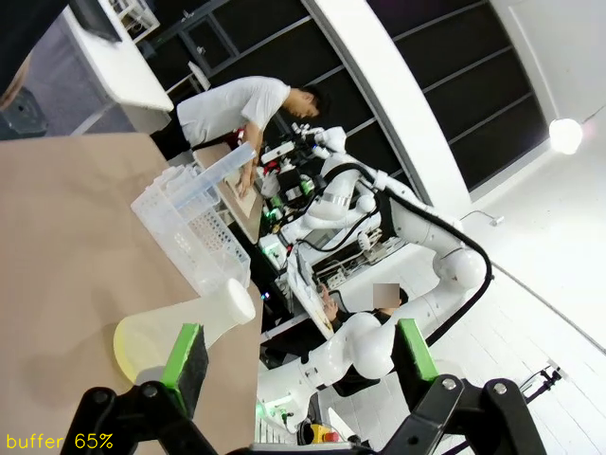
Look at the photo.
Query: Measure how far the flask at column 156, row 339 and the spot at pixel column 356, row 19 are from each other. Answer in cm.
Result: 445 centimetres
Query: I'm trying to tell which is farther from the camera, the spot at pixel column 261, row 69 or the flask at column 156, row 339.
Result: the spot at pixel column 261, row 69
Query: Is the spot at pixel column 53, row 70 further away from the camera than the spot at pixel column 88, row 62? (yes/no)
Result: yes
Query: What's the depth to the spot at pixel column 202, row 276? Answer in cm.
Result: 63 centimetres
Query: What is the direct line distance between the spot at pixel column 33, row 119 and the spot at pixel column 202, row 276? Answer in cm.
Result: 109 centimetres
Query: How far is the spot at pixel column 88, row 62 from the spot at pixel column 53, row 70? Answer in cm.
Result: 177 centimetres
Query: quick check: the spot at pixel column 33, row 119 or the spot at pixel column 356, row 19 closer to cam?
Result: the spot at pixel column 33, row 119
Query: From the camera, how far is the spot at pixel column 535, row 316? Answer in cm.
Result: 246 centimetres
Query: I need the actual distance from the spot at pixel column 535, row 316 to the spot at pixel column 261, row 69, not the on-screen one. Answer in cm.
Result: 423 centimetres
